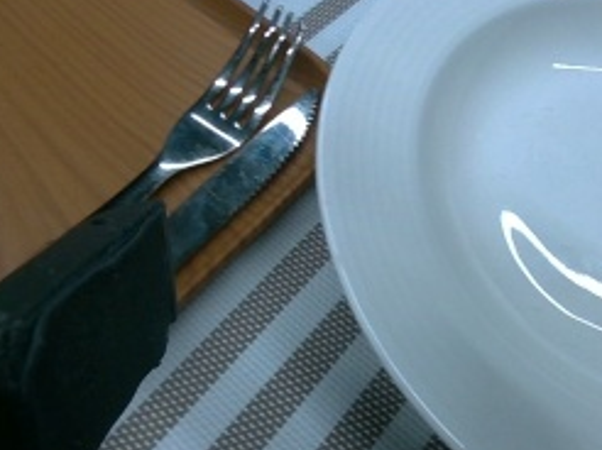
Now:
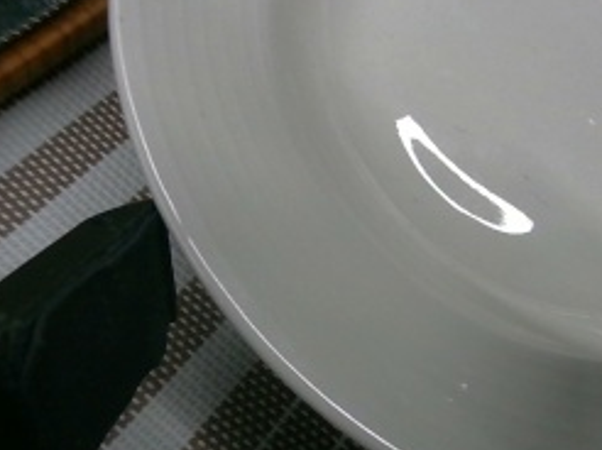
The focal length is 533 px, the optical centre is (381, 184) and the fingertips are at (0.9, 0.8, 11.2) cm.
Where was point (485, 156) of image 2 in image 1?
[591, 268]
